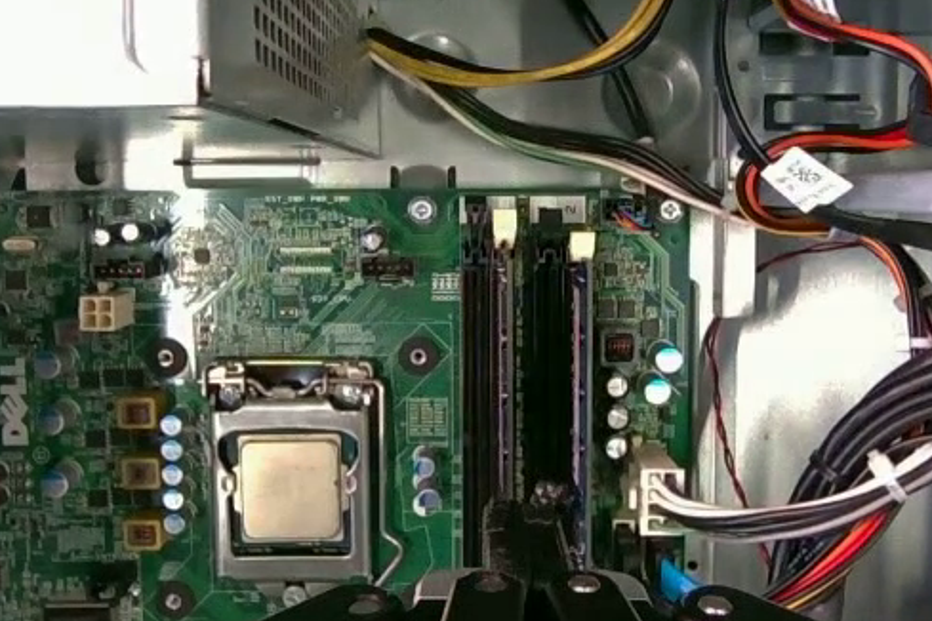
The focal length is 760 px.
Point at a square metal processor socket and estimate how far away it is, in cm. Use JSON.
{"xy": [290, 475], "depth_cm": 22.1}
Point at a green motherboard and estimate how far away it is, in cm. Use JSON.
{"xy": [56, 402], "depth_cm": 22.3}
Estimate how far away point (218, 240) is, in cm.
22.2
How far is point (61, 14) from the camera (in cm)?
7.9
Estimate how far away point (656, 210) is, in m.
0.216
